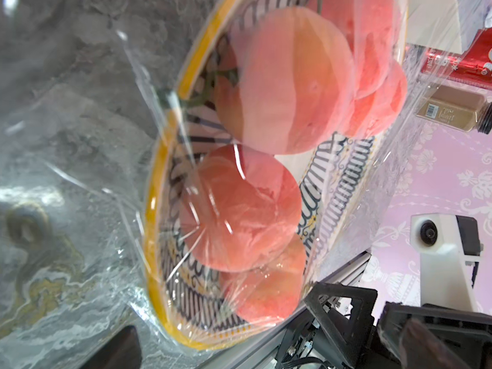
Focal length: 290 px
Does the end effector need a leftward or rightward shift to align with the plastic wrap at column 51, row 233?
Left.
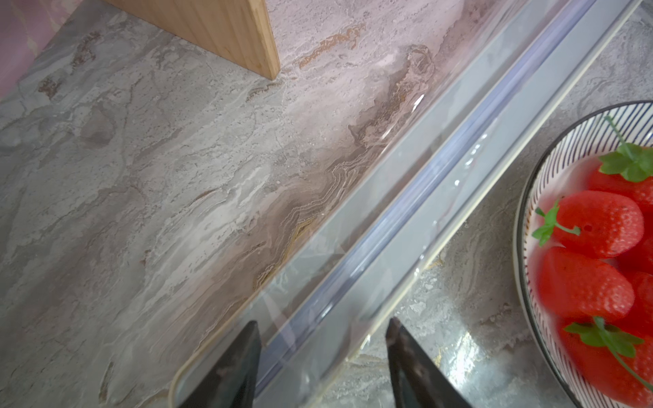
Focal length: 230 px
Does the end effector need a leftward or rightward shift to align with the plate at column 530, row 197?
Right.
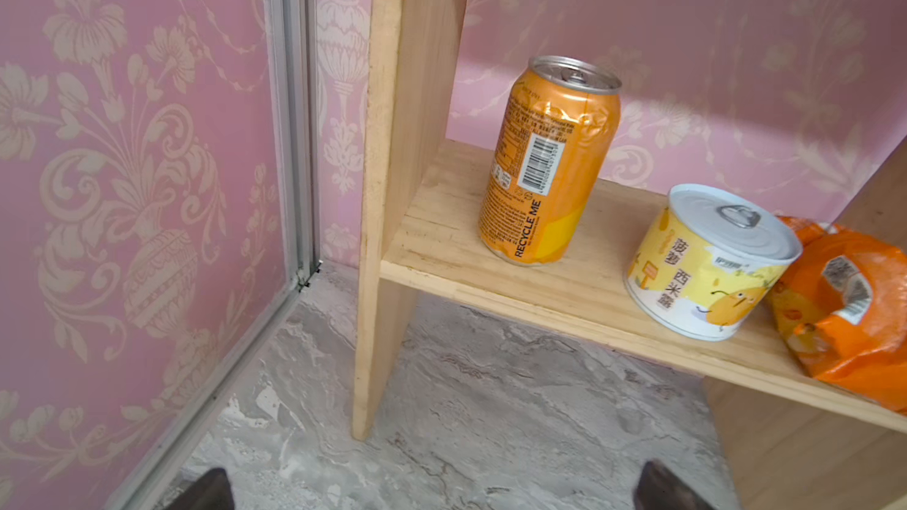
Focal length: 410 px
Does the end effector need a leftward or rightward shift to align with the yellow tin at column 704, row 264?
Right.
